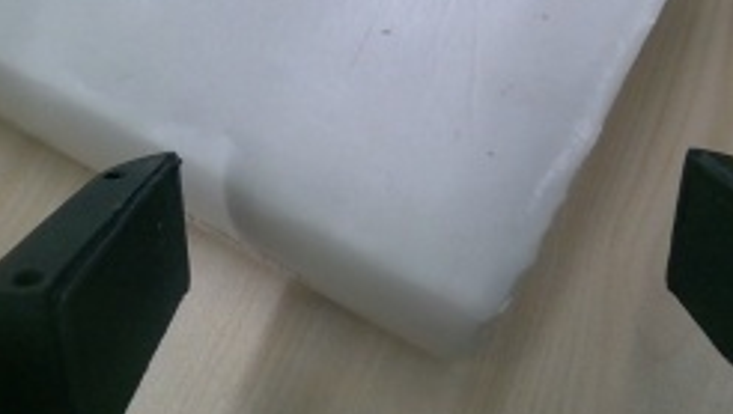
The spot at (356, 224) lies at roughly 11.2 centimeters from the camera.
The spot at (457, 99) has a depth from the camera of 11.0 centimeters.
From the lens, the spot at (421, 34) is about 11.1 centimeters away.
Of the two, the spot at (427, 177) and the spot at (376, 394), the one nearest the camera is the spot at (427, 177).
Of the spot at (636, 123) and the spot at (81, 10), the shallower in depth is the spot at (81, 10).
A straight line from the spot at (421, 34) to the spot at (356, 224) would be 3.5 centimeters long.
